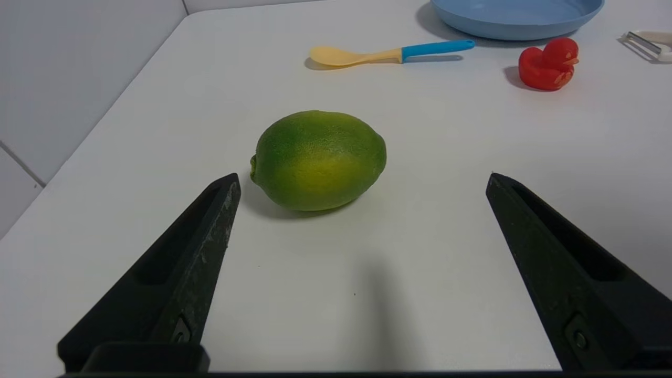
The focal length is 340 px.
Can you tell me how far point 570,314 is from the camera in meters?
0.079

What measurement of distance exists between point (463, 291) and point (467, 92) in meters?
0.212

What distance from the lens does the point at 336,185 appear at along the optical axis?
0.647 feet

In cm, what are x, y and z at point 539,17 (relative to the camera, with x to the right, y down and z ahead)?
(26.0, -22.0, 42.5)

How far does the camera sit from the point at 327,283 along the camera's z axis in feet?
0.635

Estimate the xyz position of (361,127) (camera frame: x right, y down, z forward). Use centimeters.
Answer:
(1.6, -3.9, 20.7)

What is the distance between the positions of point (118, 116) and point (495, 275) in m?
0.367

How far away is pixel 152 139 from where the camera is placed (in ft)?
1.014

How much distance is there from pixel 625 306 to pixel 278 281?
161 mm

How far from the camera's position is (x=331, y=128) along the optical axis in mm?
197

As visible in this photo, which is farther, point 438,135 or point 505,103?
point 505,103

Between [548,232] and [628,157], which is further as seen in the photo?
[628,157]

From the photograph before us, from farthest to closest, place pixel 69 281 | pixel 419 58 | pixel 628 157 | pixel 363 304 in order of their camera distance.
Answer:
1. pixel 419 58
2. pixel 628 157
3. pixel 69 281
4. pixel 363 304

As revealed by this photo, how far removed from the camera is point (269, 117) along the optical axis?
0.318 meters

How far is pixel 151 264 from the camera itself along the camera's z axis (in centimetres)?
8.1

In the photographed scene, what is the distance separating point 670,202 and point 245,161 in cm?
29.6

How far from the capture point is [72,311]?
19.4 cm

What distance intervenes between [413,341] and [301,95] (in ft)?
0.839

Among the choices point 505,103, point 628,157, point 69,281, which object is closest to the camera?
point 69,281

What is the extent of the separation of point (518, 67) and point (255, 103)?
259 mm

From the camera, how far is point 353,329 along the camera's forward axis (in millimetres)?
174

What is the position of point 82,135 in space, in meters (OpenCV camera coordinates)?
(-0.239, -0.053, 0.317)

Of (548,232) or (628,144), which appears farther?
(628,144)
